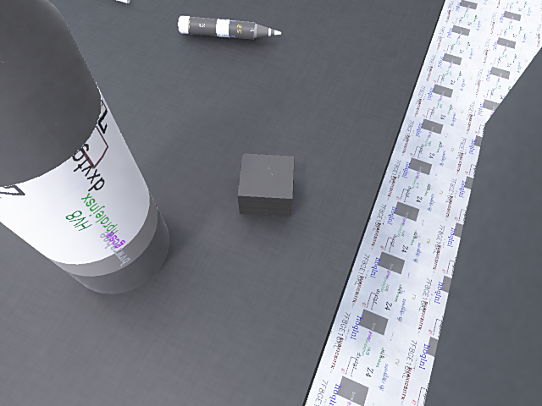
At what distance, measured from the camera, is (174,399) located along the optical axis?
261 millimetres

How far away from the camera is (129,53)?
0.414 m

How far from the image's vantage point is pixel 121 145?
0.688 feet

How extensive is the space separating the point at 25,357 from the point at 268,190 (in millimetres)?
202

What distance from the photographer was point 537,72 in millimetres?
1011

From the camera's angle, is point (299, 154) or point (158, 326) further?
point (299, 154)

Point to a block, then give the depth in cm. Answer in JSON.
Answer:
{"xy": [266, 184], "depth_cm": 30.4}

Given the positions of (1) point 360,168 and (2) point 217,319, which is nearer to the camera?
(2) point 217,319

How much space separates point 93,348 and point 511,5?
1.950m

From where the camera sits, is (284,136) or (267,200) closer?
(267,200)

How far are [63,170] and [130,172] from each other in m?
0.053

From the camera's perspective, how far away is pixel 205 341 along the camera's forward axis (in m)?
0.278

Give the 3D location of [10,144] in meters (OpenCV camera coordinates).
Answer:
(-0.094, -0.021, 0.146)

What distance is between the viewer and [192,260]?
0.307 meters

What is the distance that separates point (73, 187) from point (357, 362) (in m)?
0.921

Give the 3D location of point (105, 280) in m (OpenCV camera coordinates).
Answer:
(-0.110, 0.052, 0.268)

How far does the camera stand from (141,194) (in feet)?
0.791

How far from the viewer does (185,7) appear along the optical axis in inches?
17.77
